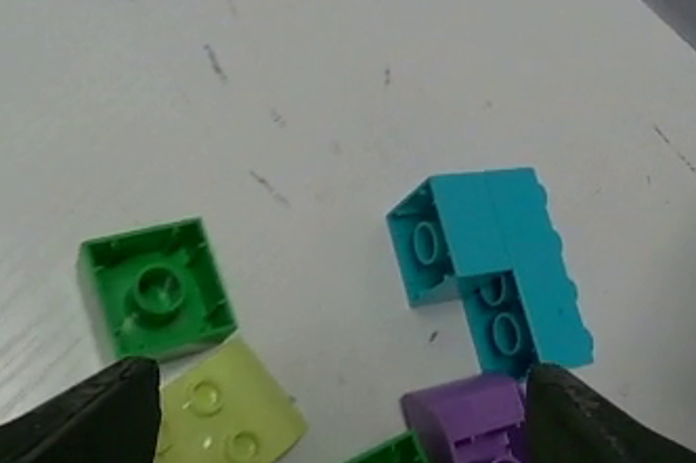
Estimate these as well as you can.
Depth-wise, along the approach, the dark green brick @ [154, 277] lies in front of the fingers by 5.5 centimeters.
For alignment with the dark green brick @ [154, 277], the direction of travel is left.
